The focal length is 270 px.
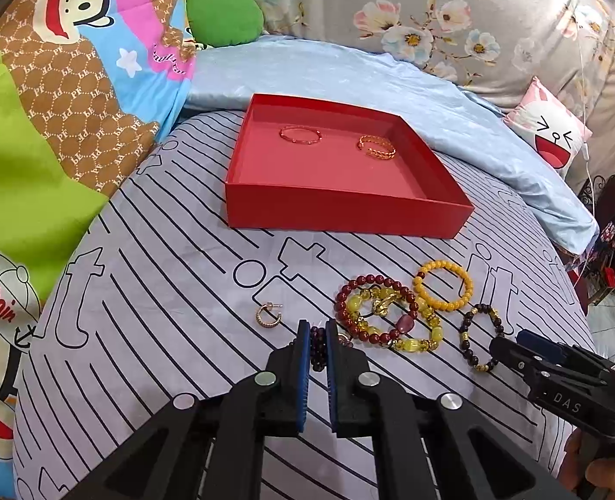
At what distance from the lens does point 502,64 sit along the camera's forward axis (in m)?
0.732

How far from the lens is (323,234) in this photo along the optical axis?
245 millimetres

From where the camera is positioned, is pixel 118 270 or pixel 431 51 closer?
pixel 118 270

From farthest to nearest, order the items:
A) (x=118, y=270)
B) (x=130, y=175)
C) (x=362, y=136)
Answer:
1. (x=362, y=136)
2. (x=130, y=175)
3. (x=118, y=270)

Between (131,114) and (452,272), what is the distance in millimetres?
476

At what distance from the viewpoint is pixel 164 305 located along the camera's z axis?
174mm

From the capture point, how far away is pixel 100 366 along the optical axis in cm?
13.2

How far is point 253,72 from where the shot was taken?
0.459 m

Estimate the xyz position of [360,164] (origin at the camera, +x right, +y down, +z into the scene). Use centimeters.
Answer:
(7.1, -11.6, 34.3)

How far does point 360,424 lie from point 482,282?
25.0cm

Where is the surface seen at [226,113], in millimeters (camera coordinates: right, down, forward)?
(-135, -226, 387)

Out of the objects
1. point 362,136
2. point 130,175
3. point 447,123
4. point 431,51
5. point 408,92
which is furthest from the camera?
point 431,51

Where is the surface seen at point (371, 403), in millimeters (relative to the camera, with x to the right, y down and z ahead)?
(18, 45, 67)

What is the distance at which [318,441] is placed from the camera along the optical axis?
134mm

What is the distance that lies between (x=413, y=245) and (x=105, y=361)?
0.290 metres

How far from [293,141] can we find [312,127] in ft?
0.213

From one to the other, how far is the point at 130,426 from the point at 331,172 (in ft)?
1.058

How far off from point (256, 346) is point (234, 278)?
0.058 m

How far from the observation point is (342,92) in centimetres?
45.5

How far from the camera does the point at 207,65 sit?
47.7 centimetres

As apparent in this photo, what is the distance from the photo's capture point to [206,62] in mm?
494

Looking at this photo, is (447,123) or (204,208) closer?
(204,208)
